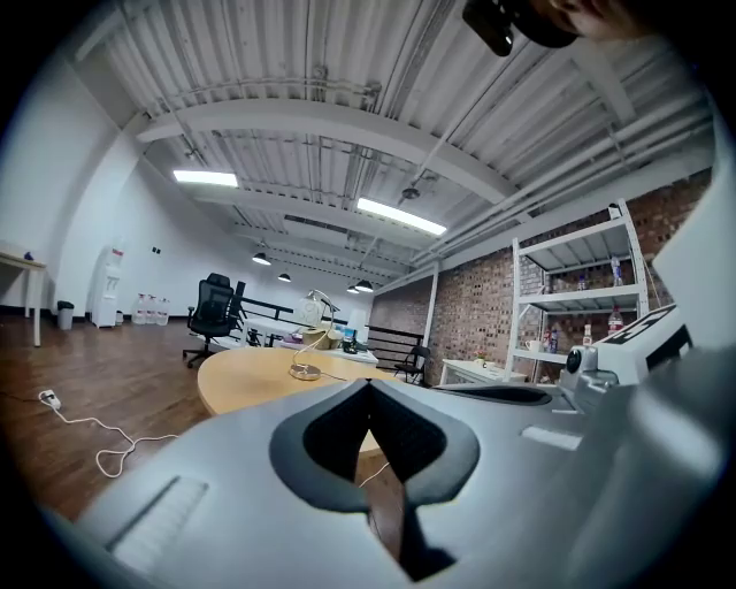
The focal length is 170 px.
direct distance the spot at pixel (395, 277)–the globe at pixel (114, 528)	not in frame
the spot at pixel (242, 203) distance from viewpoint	2.70 metres
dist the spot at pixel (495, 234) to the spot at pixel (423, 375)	2.71 metres
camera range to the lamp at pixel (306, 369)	0.76 metres
